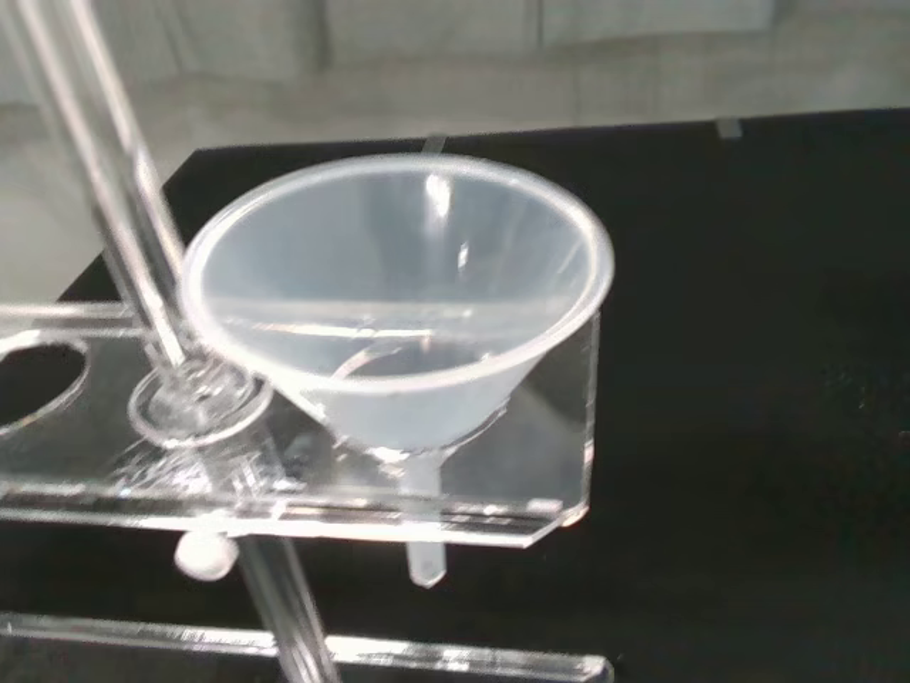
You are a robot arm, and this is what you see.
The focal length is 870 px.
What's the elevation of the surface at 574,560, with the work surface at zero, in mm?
Approx. 0mm
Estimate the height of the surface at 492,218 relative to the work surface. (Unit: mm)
Approx. 215mm
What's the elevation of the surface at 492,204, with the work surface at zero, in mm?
Approx. 218mm
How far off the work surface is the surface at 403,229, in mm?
Approx. 211mm
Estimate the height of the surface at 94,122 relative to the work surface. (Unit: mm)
Approx. 256mm
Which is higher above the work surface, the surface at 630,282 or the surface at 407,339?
The surface at 407,339
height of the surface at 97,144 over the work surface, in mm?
Approx. 252mm
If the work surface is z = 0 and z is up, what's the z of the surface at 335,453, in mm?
Approx. 185mm
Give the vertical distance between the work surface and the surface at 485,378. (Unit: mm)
Approx. 212mm
